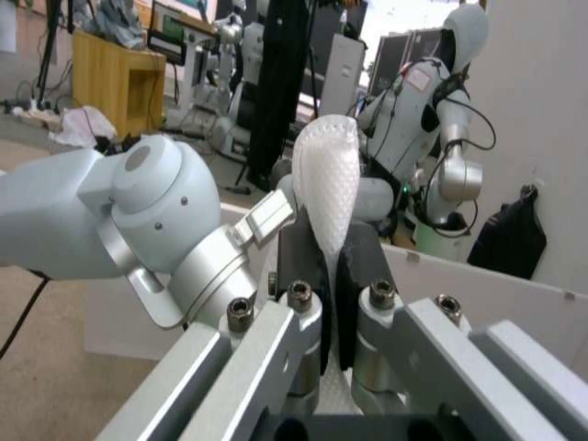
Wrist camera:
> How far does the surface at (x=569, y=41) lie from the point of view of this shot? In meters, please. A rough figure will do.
1.50 m
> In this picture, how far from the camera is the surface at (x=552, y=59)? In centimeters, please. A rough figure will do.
157 cm
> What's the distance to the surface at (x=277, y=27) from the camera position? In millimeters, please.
2072 mm
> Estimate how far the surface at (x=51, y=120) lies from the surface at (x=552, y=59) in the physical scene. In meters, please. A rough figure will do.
3.07 m
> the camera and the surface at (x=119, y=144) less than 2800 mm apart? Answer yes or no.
Yes
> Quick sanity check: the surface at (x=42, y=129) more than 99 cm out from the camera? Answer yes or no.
Yes
